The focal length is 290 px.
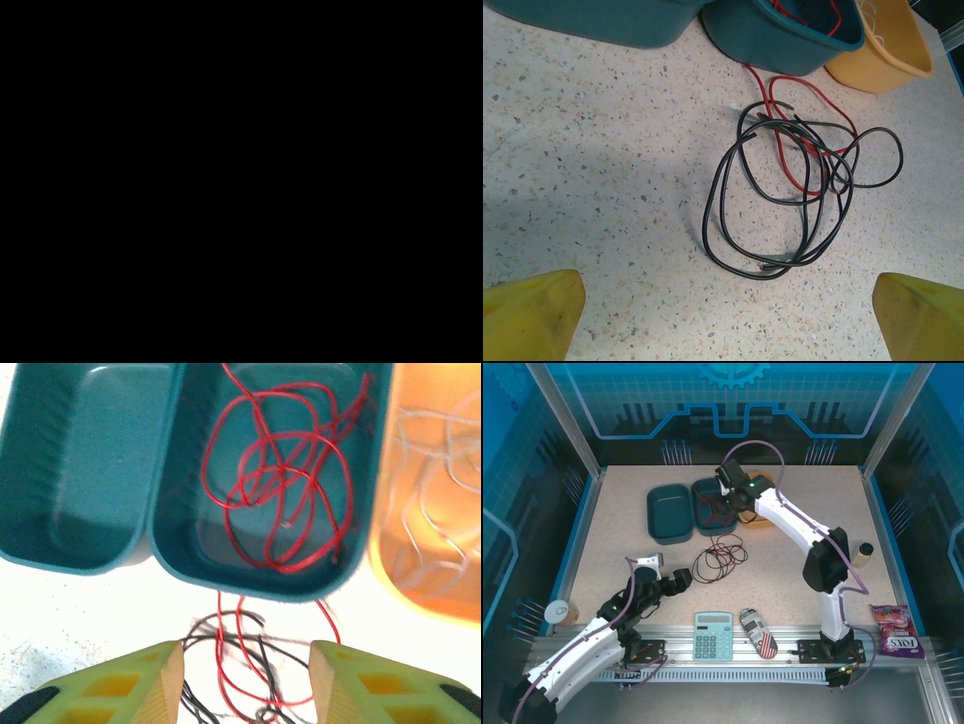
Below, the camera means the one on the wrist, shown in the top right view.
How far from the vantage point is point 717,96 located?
0.799ft

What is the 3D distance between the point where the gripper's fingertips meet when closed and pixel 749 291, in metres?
0.116

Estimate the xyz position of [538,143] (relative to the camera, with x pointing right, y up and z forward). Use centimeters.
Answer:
(-10.2, 2.0, 15.9)

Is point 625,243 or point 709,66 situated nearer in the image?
point 625,243

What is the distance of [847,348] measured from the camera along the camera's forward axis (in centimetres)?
23.0

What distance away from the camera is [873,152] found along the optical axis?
0.353m

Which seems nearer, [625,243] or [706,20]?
[625,243]

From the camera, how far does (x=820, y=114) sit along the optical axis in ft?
1.041

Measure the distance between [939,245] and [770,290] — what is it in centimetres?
28.8

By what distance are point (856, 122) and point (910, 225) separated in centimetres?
13.8

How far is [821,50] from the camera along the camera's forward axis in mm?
255

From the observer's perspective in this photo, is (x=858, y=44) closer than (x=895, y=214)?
Yes

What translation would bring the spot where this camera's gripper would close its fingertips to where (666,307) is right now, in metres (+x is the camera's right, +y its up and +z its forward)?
(-0.034, -0.039, 0.074)

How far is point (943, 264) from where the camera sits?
1.177ft

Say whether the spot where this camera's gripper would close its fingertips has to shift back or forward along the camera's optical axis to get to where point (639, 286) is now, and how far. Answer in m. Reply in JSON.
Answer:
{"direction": "forward", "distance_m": 0.070}

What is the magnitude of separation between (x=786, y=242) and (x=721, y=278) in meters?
0.068

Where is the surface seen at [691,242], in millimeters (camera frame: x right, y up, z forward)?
(-21, -40, 189)

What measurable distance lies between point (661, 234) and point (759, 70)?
190mm

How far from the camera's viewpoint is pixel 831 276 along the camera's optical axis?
0.811 feet

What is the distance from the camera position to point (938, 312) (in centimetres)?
6.6

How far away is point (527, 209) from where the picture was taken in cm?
14.6

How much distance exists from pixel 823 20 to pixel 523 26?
0.285 m

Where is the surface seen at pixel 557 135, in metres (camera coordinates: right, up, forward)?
(-0.095, 0.025, 0.166)

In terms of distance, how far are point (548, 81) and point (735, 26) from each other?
142 mm

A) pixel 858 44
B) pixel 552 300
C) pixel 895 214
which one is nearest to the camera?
pixel 552 300

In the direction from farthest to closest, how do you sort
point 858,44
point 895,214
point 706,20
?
point 895,214 → point 858,44 → point 706,20

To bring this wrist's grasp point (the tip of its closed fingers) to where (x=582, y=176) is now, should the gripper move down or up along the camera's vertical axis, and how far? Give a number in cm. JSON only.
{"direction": "up", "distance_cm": 3.6}
